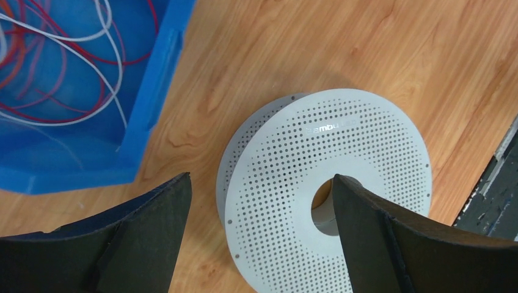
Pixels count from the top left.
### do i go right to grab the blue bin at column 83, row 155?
no

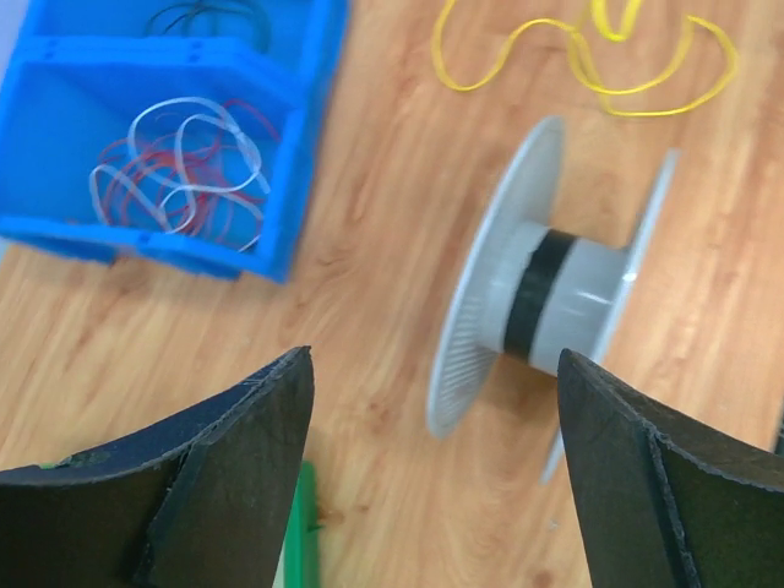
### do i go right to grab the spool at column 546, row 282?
yes

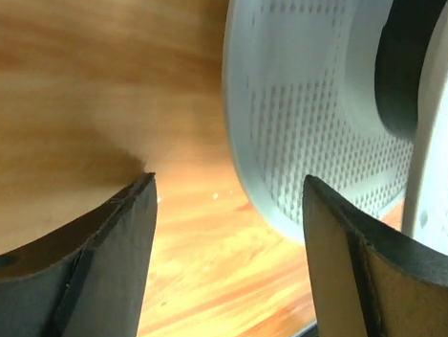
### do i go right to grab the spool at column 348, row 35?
yes

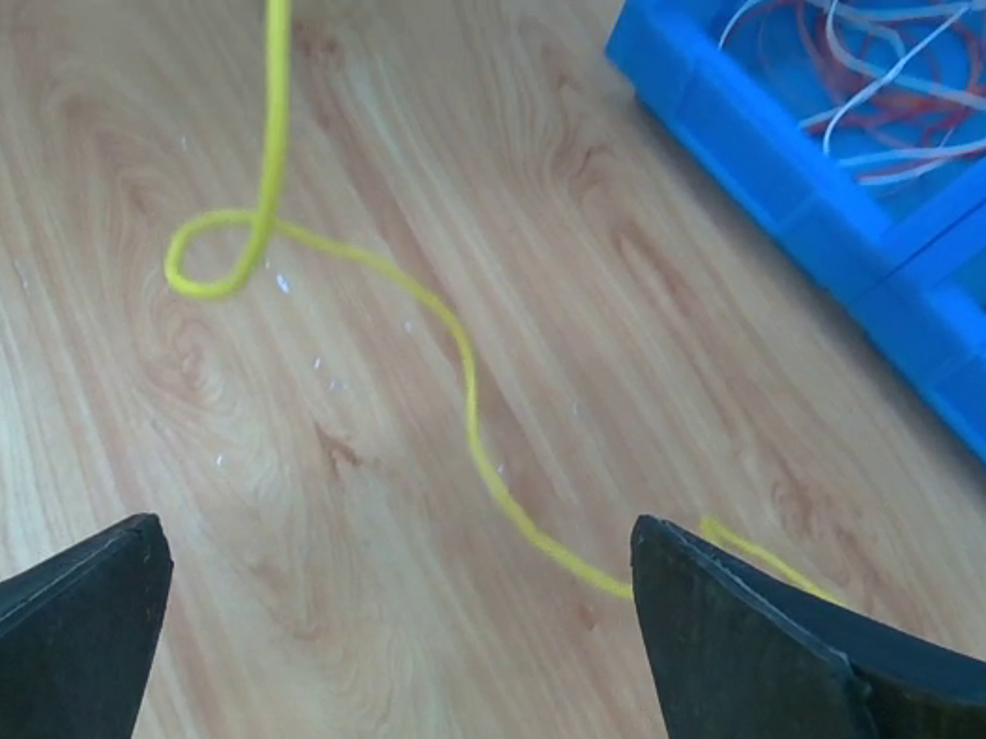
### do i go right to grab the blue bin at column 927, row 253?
yes

